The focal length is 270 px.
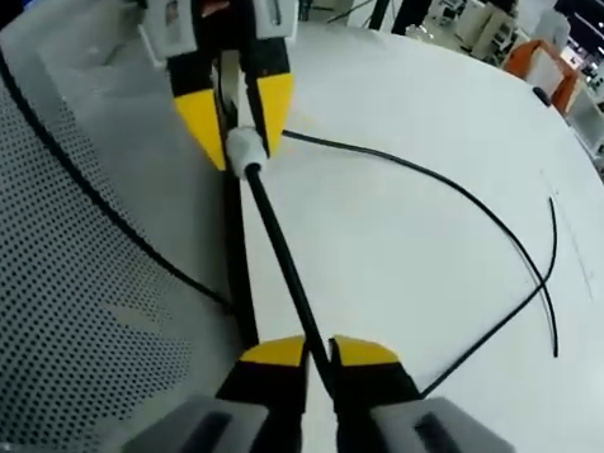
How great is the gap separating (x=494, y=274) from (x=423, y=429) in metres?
0.292

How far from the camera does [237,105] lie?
323mm

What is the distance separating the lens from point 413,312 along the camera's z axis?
0.229 m

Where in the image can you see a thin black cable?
[279,248]

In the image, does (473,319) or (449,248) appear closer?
(473,319)

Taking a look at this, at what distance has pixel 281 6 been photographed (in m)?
0.111

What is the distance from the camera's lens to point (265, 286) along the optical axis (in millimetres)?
225

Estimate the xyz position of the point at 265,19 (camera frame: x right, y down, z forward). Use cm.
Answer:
(-2.2, -11.2, 11.2)

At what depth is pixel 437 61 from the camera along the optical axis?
0.501 metres

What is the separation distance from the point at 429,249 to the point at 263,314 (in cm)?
18.2

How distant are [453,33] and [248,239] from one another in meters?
4.564

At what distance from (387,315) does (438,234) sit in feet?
0.377

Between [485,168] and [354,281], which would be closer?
[354,281]

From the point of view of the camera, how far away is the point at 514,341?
22.0 centimetres

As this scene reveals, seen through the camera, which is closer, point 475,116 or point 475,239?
point 475,239

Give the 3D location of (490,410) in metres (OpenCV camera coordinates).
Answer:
(0.197, 0.204, 0.182)

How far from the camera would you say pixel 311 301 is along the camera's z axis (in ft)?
0.736

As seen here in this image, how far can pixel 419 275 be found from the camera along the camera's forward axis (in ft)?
0.810
